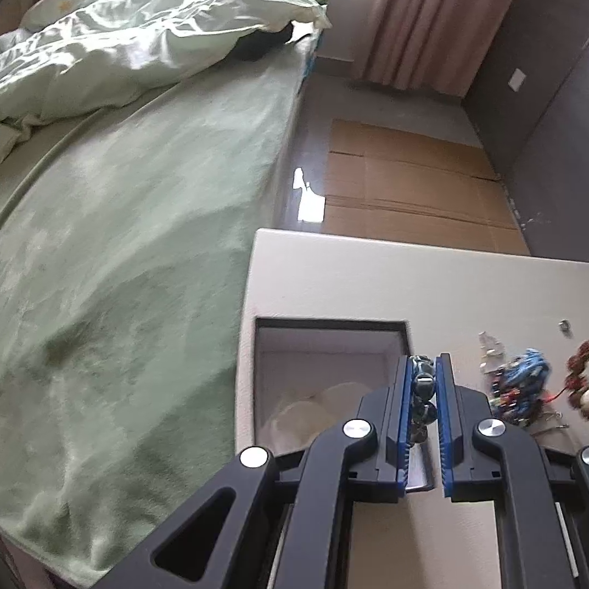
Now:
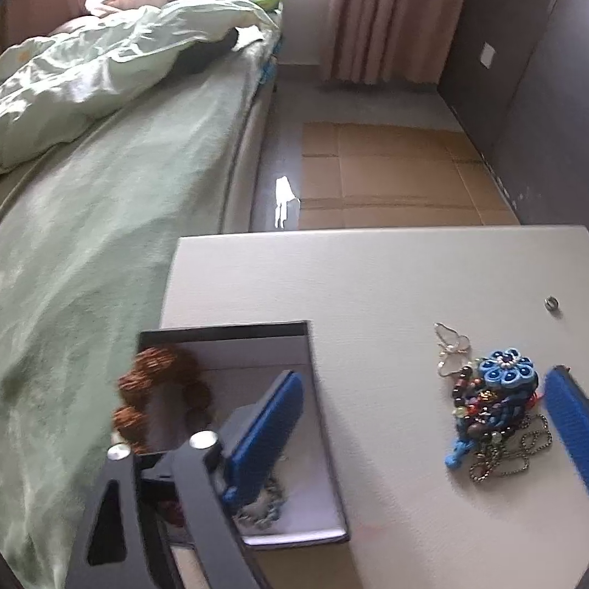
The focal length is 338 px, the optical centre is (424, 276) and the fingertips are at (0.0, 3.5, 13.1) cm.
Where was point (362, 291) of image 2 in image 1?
[420, 299]
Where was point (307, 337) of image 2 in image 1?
[404, 335]
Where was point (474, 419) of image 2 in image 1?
[507, 407]
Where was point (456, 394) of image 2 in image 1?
[494, 388]
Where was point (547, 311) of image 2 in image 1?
[560, 331]
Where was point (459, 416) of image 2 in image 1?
[496, 404]
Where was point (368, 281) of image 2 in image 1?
[424, 291]
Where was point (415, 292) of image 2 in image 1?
[463, 304]
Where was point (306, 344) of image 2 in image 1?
[401, 340]
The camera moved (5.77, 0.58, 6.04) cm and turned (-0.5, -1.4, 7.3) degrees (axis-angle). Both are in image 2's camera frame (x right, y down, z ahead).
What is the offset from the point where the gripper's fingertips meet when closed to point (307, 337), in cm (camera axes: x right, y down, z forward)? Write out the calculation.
Match in image 1: (404, 335)
Lens distortion: small
Corrected for the turn = (404, 335) rotated by (0.5, 1.4, -7.3) degrees = (420, 333)
Disparity in x = 420 - 307 = 113 px
Pixels from centre = 420 - 424 = -4 px
Depth = (focal length * move right - pixels from centre * move ahead) / disparity = (338 * 5.77 - (-4) * 6.04) / 113 = (1950.26 - (-24.16)) / 113 = 1974.42 / 113 = 17.5 cm
Right of the camera ~ -6.3 cm
Down from the camera ~ 3.3 cm
Offset = (right, down, depth) - fingertips = (-6.3, 3.3, 17.5) - (0.0, 3.5, 13.1) = (-6.3, -0.2, 4.4) cm
Between the fingers? no
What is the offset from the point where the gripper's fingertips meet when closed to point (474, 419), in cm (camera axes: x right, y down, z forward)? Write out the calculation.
Match in image 1: (507, 407)
Lens distortion: too large to triangulate
Depth by eye ~ 20.4 cm
Right of the camera ~ 3.3 cm
Down from the camera ~ 9.2 cm
Offset = (right, down, depth) - fingertips = (3.3, 9.2, 20.4) - (0.0, 3.5, 13.1) = (3.3, 5.7, 7.3) cm
Between the fingers? no
